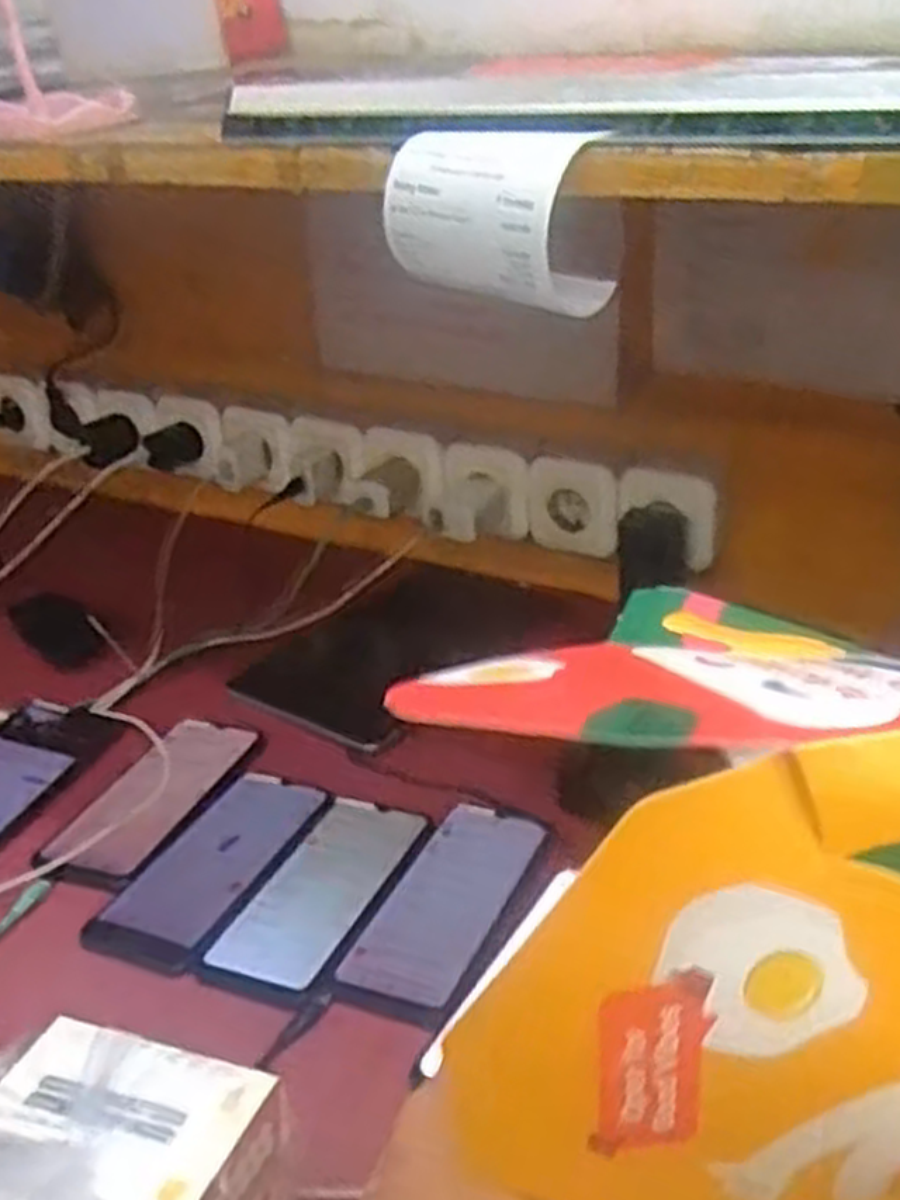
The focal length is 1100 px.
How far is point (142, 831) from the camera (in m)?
0.752
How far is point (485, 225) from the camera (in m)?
0.414
